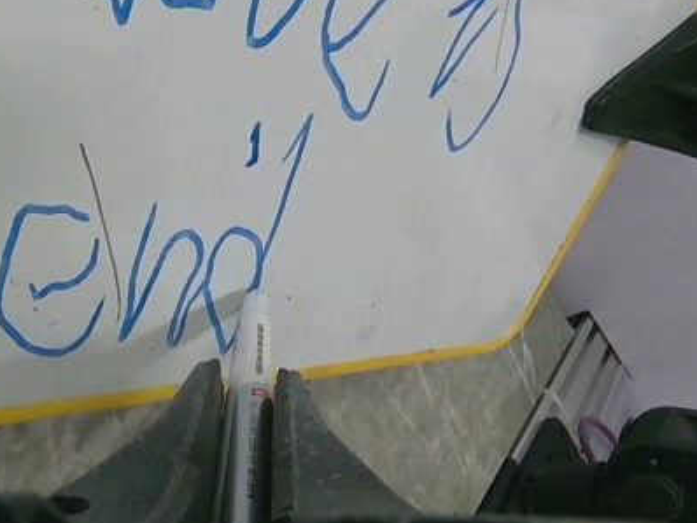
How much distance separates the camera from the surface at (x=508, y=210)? 289 mm
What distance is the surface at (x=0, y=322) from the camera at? 163 mm
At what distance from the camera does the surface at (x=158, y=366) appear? 204 mm
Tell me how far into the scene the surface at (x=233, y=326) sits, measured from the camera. 218 mm
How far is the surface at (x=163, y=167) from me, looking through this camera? 171 mm
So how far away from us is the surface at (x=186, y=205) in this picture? 181 mm
